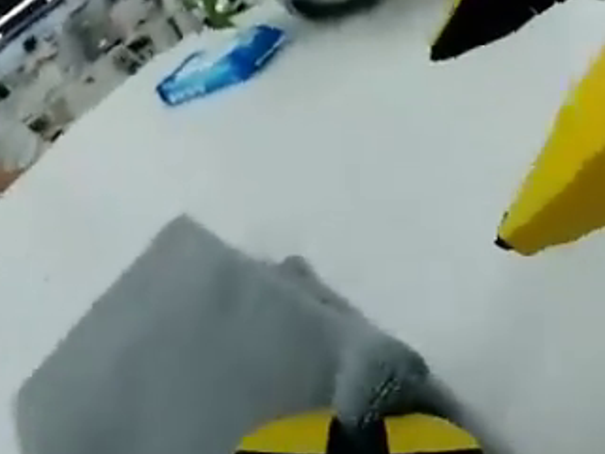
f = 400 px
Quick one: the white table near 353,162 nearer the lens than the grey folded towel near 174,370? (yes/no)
no
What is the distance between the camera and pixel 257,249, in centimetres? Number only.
22.8
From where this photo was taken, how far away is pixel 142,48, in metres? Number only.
3.116
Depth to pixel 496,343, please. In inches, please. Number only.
5.2
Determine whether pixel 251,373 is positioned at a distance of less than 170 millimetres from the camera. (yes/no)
yes
